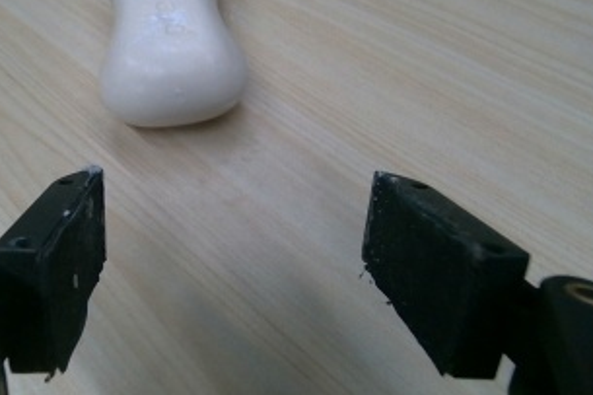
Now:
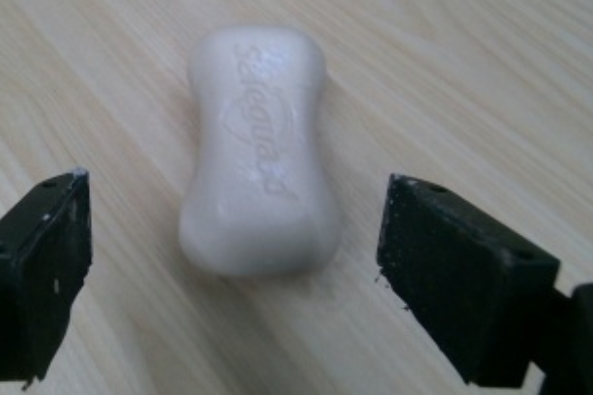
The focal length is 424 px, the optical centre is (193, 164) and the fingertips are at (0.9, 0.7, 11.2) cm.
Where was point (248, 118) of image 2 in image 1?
out of view
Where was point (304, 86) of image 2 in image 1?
out of view
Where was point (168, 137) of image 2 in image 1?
[94, 44]
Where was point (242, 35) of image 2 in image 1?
out of view
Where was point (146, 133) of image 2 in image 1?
[75, 44]
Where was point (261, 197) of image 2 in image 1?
[162, 37]
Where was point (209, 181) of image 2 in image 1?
[117, 40]
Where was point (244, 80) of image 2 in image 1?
out of view
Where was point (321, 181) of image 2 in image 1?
[219, 25]
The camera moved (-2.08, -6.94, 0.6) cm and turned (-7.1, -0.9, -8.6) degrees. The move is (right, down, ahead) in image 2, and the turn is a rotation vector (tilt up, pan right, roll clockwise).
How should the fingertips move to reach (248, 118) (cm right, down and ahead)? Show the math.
In image 1: out of view, so can't triangulate
Depth by eye: about 13.8 cm
Right of the camera = (x - centre x) * depth / focal length = (248 - 193) * 13.8 / 424 = 1.8 cm
Down from the camera = (y - centre y) * depth / focal length = (118 - 164) * 13.8 / 424 = -1.5 cm
From the fingertips = (right, down, depth) - fingertips = (1.8, -1.5, 13.8) - (0.9, 0.7, 11.2) = (0.9, -2.2, 2.6) cm
Would the fingertips close on that exact spot? no
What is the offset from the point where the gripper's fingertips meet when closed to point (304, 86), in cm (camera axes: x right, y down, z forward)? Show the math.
In image 1: out of view, so can't triangulate
Depth by eye: about 14.4 cm
Right of the camera = (x - centre x) * depth / focal length = (304 - 193) * 14.4 / 424 = 3.8 cm
Down from the camera = (y - centre y) * depth / focal length = (86 - 164) * 14.4 / 424 = -2.6 cm
From the fingertips = (right, down, depth) - fingertips = (3.8, -2.6, 14.4) - (0.9, 0.7, 11.2) = (2.9, -3.3, 3.2) cm
Would the fingertips close on that exact spot? no
